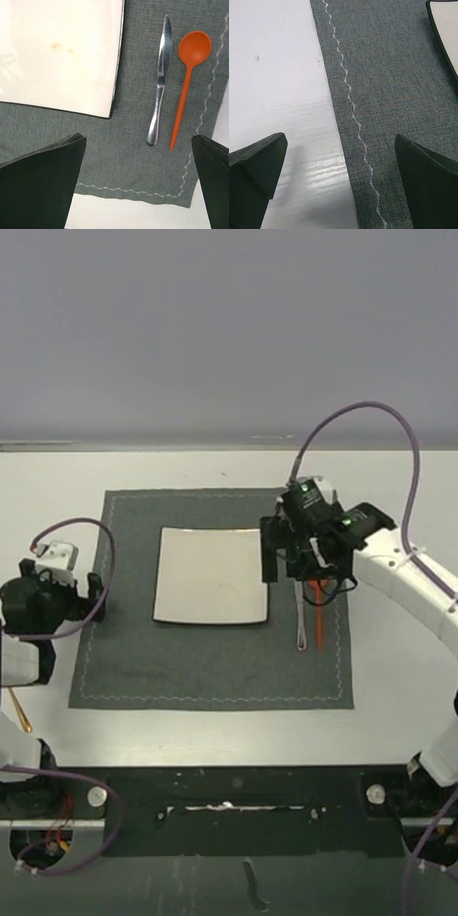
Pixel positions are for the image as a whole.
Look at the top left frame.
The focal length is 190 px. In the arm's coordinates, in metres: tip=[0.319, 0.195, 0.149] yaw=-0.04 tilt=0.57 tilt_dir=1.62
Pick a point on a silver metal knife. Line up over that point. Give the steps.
Silver metal knife: pixel (160, 81)
Spot straight below the gripper: (144, 99)
Error right in the picture ≈ 0.023 m
Error up in the picture ≈ 0.026 m
Picture right, in the arm's axes = (cos(yaw), sin(yaw)) = (cos(-0.04), sin(-0.04)) = (0.999, -0.040)
Picture up, in the arm's axes = (-sin(yaw), cos(yaw)) = (0.040, 0.999)
Move = error right × picture right + error up × picture up = 0.023 × (0.999, -0.040) + 0.026 × (0.040, 0.999) = (0.024, 0.025) m
Target = tip + move = (0.319, 0.195) + (0.024, 0.025) = (0.343, 0.220) m
Distance to move = √(0.024² + 0.025²) = 0.035 m
Lined up before moving (within 0.02 m)? 0.035 ≥ 0.02, so no
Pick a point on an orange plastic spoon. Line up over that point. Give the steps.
Orange plastic spoon: pixel (193, 53)
Spot straight below the gripper: (144, 99)
Error right in the picture ≈ 0.063 m
Error up in the picture ≈ 0.066 m
Picture right, in the arm's axes = (cos(yaw), sin(yaw)) = (cos(-0.04), sin(-0.04)) = (0.999, -0.040)
Picture up, in the arm's axes = (-sin(yaw), cos(yaw)) = (0.040, 0.999)
Move = error right × picture right + error up × picture up = 0.063 × (0.999, -0.040) + 0.066 × (0.040, 0.999) = (0.066, 0.063) m
Target = tip + move = (0.319, 0.195) + (0.066, 0.063) = (0.385, 0.258) m
Distance to move = √(0.066² + 0.063²) = 0.091 m
Lined up before moving (within 0.02 m)? 0.091 ≥ 0.02, so no
